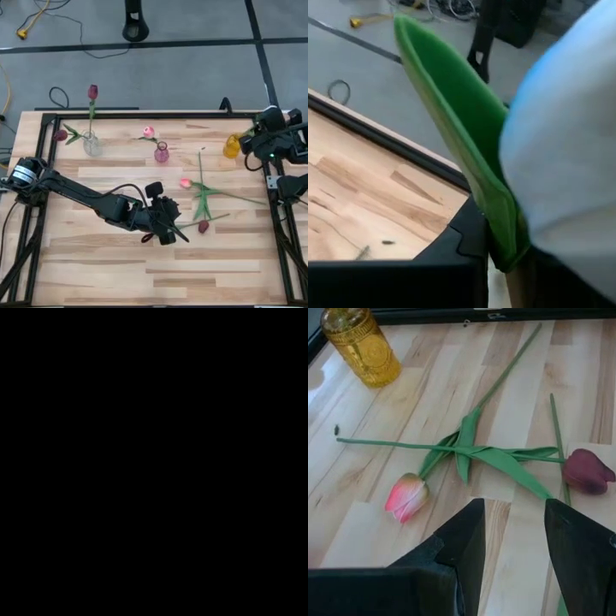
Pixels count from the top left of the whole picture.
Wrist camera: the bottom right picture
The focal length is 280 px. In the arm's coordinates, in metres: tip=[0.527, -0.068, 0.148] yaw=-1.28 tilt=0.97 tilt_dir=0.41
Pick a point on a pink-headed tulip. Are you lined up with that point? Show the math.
Pink-headed tulip: at (407, 496)
Where the gripper would land if lowered straight down: (532, 588)
Error right in the picture: about -0.110 m
Error up in the picture: about 0.080 m
Picture right, in the arm's axes = (cos(yaw), sin(yaw)) = (cos(-1.28), sin(-1.28)) = (0.287, -0.958)
Picture up, in the arm's axes = (-sin(yaw), cos(yaw)) = (0.958, 0.287)
Move = error right * picture right + error up * picture up = -0.110 * (0.287, -0.958) + 0.080 * (0.958, 0.287) = (0.045, 0.128) m
Target = tip + move = (0.527, -0.068) + (0.045, 0.128) = (0.572, 0.060) m
Distance to move = sqrt(0.045^2 + 0.128^2) = 0.136 m
Lined up (within 0.02 m)? 0.136 >= 0.02, so no
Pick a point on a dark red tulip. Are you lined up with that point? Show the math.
Dark red tulip: at (589, 470)
Where the gripper would land if lowered straight down: (532, 588)
Error right in the picture: about 0.058 m
Error up in the picture: about 0.088 m
Picture right, in the arm's axes = (cos(yaw), sin(yaw)) = (cos(-1.28), sin(-1.28)) = (0.287, -0.958)
Picture up, in the arm's axes = (-sin(yaw), cos(yaw)) = (0.958, 0.287)
Move = error right * picture right + error up * picture up = 0.058 * (0.287, -0.958) + 0.088 * (0.958, 0.287) = (0.101, -0.030) m
Target = tip + move = (0.527, -0.068) + (0.101, -0.030) = (0.628, -0.098) m
Distance to move = sqrt(0.101^2 + (-0.030)^2) = 0.105 m
Lined up (within 0.02 m)? 0.105 >= 0.02, so no
